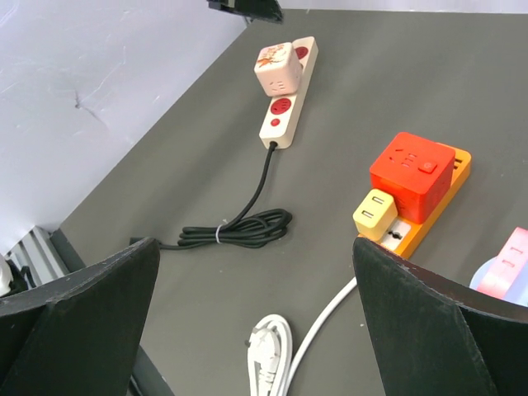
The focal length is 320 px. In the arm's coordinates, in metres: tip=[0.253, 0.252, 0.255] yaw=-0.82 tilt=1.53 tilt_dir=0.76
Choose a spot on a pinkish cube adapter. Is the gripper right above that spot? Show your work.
Pinkish cube adapter: pixel (276, 70)
Going straight down, the gripper lands at: (349, 354)
Gap right in the image ~ -0.029 m
Gap up in the image ~ 0.384 m
Image right, in the arm's axes = (cos(yaw), sin(yaw)) = (cos(-0.82), sin(-0.82)) = (0.682, -0.731)
Image up, in the arm's axes = (-sin(yaw), cos(yaw)) = (0.731, 0.682)
Move = gap right * image right + gap up * image up = -0.029 * (0.682, -0.731) + 0.384 * (0.731, 0.682) = (0.261, 0.283) m
Target = tip + move = (0.253, 0.252) + (0.261, 0.283) = (0.514, 0.535) m
Distance to move = sqrt(0.261**2 + 0.283**2) = 0.385 m
Lined up (within 0.02 m)? 0.385 >= 0.02, so no
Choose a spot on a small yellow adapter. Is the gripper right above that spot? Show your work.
Small yellow adapter: pixel (375, 210)
Going straight down, the gripper lands at: (349, 354)
Gap right in the image ~ 0.058 m
Gap up in the image ~ 0.109 m
Image right, in the arm's axes = (cos(yaw), sin(yaw)) = (cos(-0.82), sin(-0.82)) = (0.682, -0.731)
Image up, in the arm's axes = (-sin(yaw), cos(yaw)) = (0.731, 0.682)
Move = gap right * image right + gap up * image up = 0.058 * (0.682, -0.731) + 0.109 * (0.731, 0.682) = (0.119, 0.032) m
Target = tip + move = (0.253, 0.252) + (0.119, 0.032) = (0.372, 0.284) m
Distance to move = sqrt(0.119**2 + 0.032**2) = 0.123 m
Lined up (within 0.02 m)? 0.123 >= 0.02, so no
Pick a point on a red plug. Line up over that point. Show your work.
Red plug: pixel (411, 176)
Going straight down, the gripper lands at: (349, 354)
Gap right in the image ~ 0.096 m
Gap up in the image ~ 0.126 m
Image right, in the arm's axes = (cos(yaw), sin(yaw)) = (cos(-0.82), sin(-0.82)) = (0.682, -0.731)
Image up, in the arm's axes = (-sin(yaw), cos(yaw)) = (0.731, 0.682)
Move = gap right * image right + gap up * image up = 0.096 * (0.682, -0.731) + 0.126 * (0.731, 0.682) = (0.158, 0.016) m
Target = tip + move = (0.253, 0.252) + (0.158, 0.016) = (0.411, 0.268) m
Distance to move = sqrt(0.158**2 + 0.016**2) = 0.159 m
Lined up before the move (within 0.02 m)? 0.159 >= 0.02, so no
